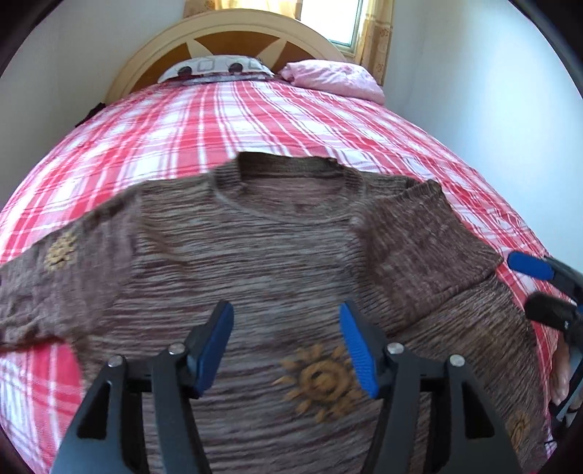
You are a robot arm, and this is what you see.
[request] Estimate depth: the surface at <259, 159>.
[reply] 251 mm
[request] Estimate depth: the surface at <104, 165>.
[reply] 267 mm
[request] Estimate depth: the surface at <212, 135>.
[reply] 337 mm
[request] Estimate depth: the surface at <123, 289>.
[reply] 139 mm
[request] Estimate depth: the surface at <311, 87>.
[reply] 917 mm
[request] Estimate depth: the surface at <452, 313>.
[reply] 152 mm
